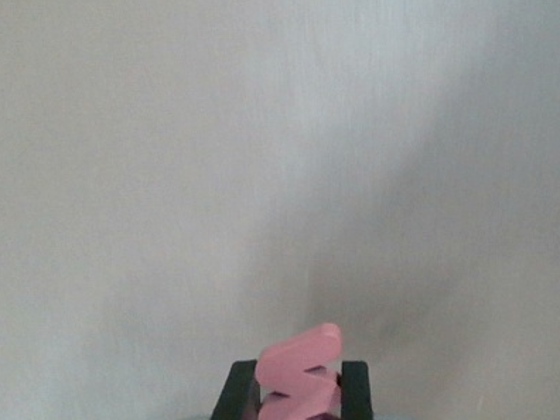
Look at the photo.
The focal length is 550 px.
the small pink-red letter at [304, 392] z distance from camera:
14.4 centimeters
camera range to the spot at pixel [109, 333]:
20.3 centimeters
viewer distance to the spot at pixel [127, 129]:
20.2 centimeters
camera range to the spot at pixel [202, 6]:
19.9 centimeters
distance from the small pink-red letter at [304, 392] to the spot at pixel [202, 6]:
13.7 centimeters
true distance the spot at pixel [163, 333] to the spot at pixel [70, 369]:
3.6 centimeters
